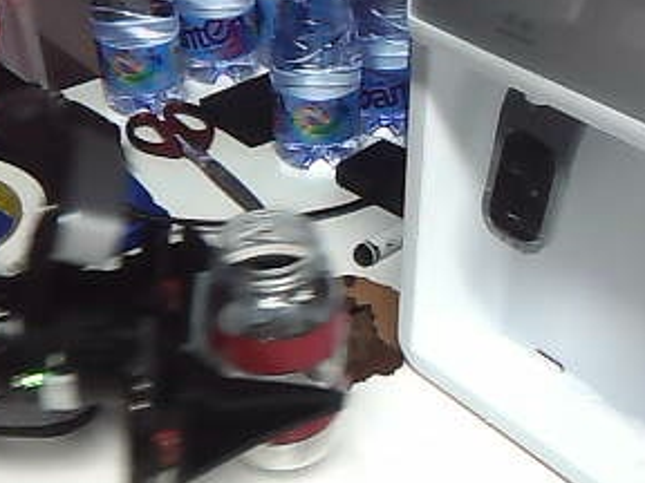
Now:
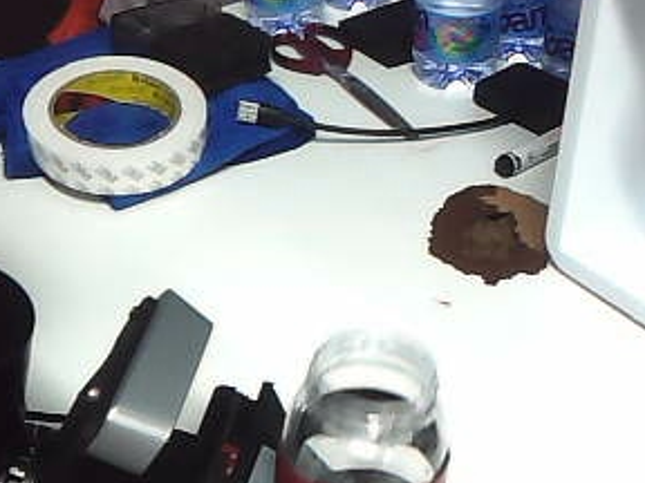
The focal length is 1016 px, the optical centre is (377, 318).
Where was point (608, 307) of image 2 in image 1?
[462, 410]
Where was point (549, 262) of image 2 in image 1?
[405, 363]
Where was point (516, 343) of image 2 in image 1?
[367, 455]
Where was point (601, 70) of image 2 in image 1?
[434, 181]
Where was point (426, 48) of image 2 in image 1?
[285, 130]
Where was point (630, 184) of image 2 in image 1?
[478, 285]
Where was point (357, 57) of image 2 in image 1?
[218, 137]
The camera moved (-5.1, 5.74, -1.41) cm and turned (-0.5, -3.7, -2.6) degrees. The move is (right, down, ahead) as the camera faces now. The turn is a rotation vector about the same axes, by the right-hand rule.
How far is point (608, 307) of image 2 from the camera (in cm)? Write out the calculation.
Match in image 1: (462, 410)
Lens distortion: small
With the camera's turn undone = (462, 410) rotated by (0.5, 3.7, 2.6) degrees = (524, 407)
Shift in y = 407 − 307 = 100 px
Pixels from centre = 407 − 318 = 89 px
Depth = (focal length × move down − pixels from centre × move ahead) ÷ shift = (1016 × 5.74 − 89 × (-1.41)) ÷ 100 = (5831.84 − (-125.49)) ÷ 100 = 5957.33 ÷ 100 = 59.6 cm
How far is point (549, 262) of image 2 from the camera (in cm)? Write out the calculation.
Match in image 1: (405, 363)
Lens distortion: small
With the camera's turn undone = (405, 363) rotated by (0.5, 3.7, 2.6) degrees = (469, 357)
Shift in y = 357 − 262 = 95 px
Pixels from centre = 357 − 318 = 39 px
Depth = (focal length × move down − pixels from centre × move ahead) ÷ shift = (1016 × 5.74 − 39 × (-1.41)) ÷ 95 = (5831.84 − (-54.99)) ÷ 95 = 5886.83 ÷ 95 = 62.0 cm
